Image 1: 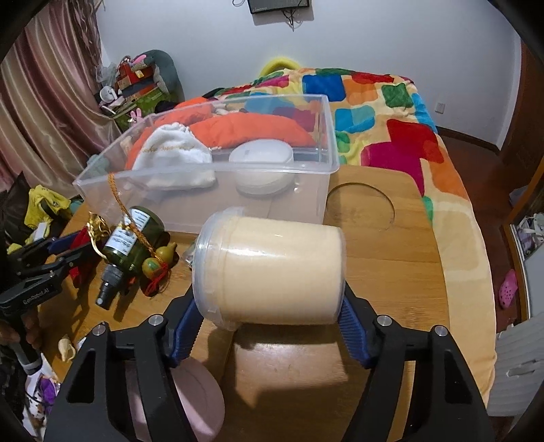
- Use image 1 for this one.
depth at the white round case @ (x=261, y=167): 11.1 centimeters.
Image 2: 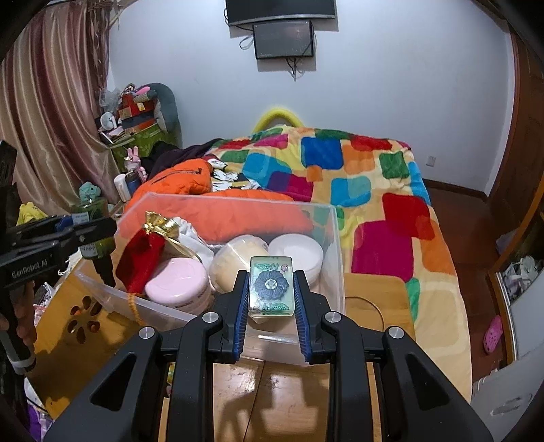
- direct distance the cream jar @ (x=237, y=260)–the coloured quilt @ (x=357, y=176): 53.1 centimeters.
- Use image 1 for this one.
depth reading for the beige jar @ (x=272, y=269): 8.7 centimeters.
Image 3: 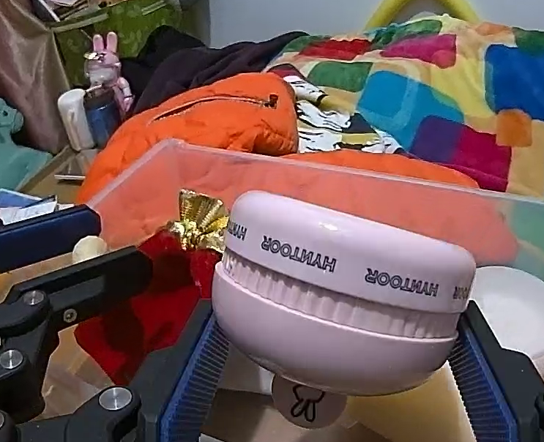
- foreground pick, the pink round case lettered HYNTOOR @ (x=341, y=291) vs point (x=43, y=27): The pink round case lettered HYNTOOR @ (x=341, y=291).
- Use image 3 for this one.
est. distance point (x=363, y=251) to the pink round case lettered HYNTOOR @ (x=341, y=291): 0.9 centimeters.
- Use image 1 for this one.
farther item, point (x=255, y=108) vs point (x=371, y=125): Point (x=371, y=125).
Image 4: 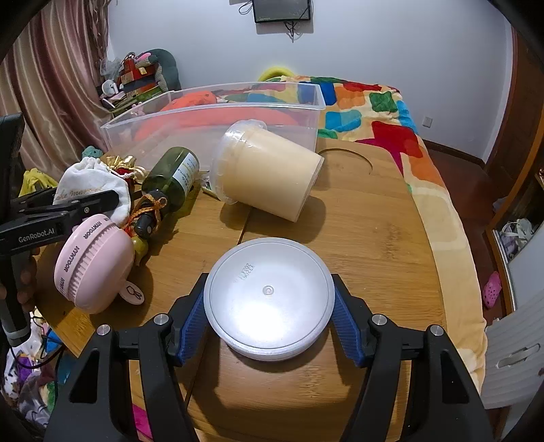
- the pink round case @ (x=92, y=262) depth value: 7.7 centimeters.
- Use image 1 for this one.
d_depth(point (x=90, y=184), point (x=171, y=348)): 8.3 centimeters.
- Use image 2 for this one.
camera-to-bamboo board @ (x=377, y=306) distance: 20.3 centimeters.
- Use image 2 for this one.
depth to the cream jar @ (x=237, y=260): 18.1 centimeters.
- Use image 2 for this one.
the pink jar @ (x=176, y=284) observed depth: 16.1 centimeters.
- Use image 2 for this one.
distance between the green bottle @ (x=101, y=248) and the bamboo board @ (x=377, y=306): 29.2 centimeters.
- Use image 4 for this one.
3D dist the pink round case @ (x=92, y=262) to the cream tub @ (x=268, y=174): 11.5 centimeters.
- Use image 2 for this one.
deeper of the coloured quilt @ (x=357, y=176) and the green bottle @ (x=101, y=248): The coloured quilt.
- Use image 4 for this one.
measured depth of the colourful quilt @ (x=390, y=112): 51.5 centimeters.
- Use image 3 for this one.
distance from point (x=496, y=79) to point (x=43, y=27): 167.5 centimeters.
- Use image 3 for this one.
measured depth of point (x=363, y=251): 8.3 centimeters.
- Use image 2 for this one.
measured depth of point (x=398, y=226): 43.0 centimeters.
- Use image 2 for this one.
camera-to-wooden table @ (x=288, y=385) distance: 14.5 centimeters.
